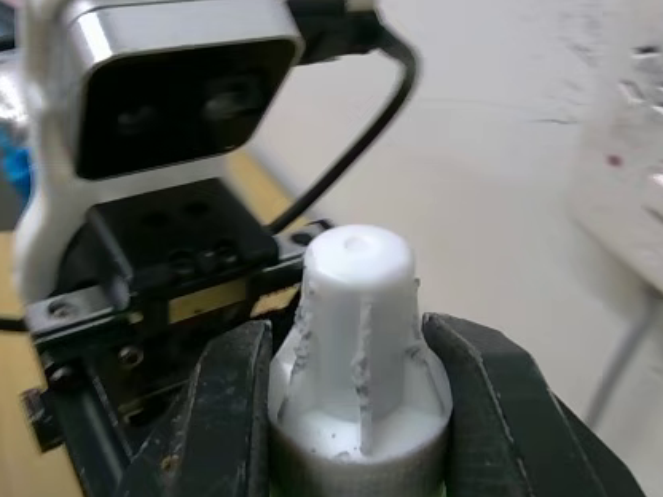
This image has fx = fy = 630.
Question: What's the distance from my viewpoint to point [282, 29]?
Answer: 0.111 m.

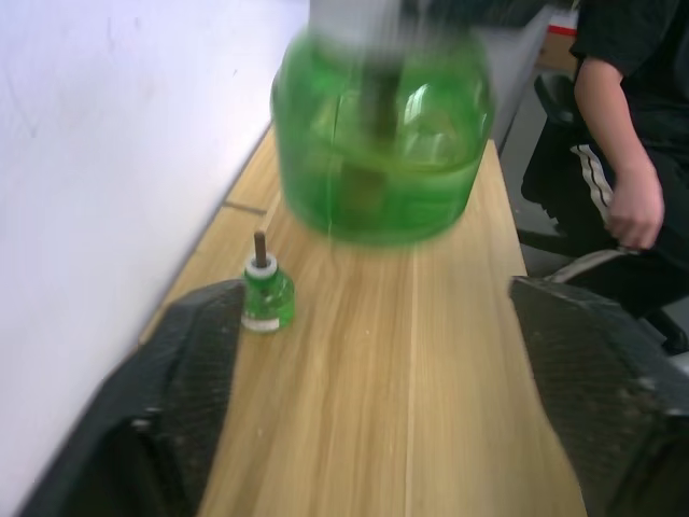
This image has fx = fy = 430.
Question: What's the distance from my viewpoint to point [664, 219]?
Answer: 0.810 m.

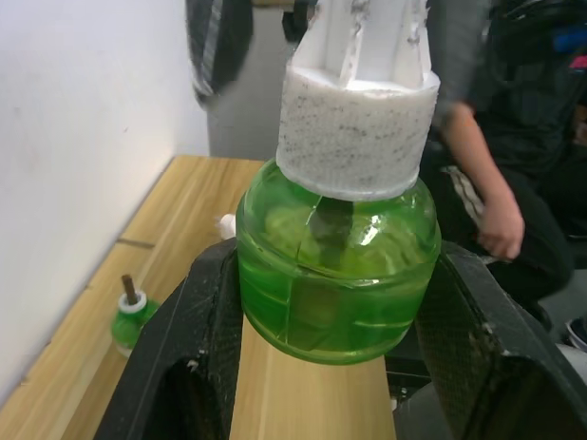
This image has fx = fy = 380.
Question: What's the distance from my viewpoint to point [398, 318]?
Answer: 0.073 m.

